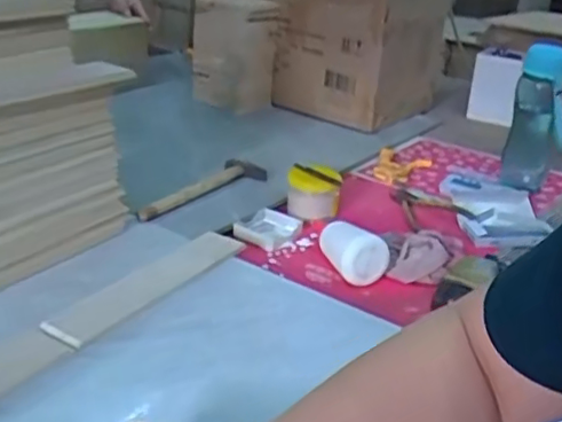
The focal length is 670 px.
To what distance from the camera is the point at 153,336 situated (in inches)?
26.89

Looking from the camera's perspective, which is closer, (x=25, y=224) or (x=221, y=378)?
(x=221, y=378)

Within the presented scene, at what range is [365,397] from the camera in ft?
1.107

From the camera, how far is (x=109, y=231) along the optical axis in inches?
34.11

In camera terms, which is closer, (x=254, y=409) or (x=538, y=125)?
(x=254, y=409)

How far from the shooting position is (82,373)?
620 millimetres

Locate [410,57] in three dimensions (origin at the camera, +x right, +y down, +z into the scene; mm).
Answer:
(266, -314, 1384)

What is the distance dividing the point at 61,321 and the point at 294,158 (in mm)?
706

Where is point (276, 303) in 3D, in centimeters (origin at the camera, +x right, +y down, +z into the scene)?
(-0.5, 10.3, 75.0)

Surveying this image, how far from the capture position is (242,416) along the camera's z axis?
596mm

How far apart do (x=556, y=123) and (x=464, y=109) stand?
499 mm

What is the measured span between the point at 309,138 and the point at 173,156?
0.280 metres

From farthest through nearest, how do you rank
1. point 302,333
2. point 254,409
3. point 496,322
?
point 302,333 → point 254,409 → point 496,322

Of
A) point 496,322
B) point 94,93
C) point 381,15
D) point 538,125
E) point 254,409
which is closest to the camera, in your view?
point 496,322

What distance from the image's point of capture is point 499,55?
152.4 cm

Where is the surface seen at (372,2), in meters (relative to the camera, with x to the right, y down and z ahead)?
(0.172, -0.391, 1.267)

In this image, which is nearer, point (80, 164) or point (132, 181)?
point (80, 164)

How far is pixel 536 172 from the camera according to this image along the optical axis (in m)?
1.162

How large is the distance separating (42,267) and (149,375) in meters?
0.236

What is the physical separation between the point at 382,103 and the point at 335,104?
9.6cm

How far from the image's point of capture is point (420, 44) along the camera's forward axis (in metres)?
1.394

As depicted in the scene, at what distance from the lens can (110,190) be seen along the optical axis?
865 mm

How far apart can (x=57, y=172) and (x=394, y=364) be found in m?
0.554
